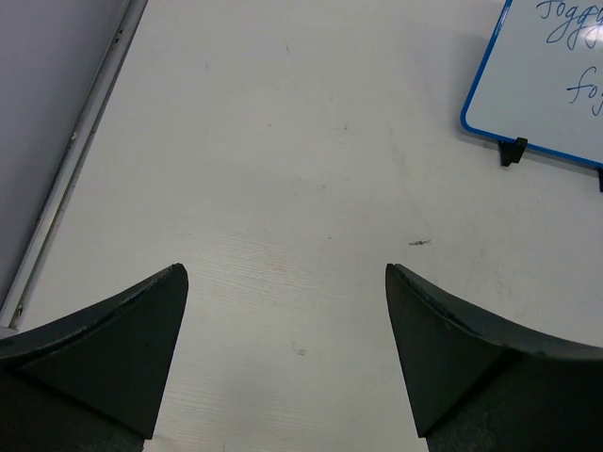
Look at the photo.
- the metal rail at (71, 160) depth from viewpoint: 42.2cm
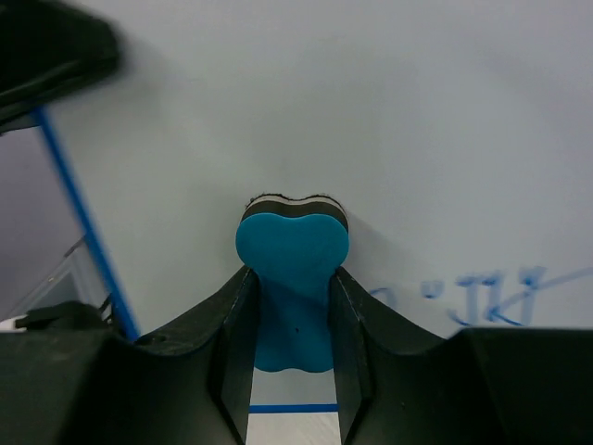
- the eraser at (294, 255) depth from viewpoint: 12.8cm
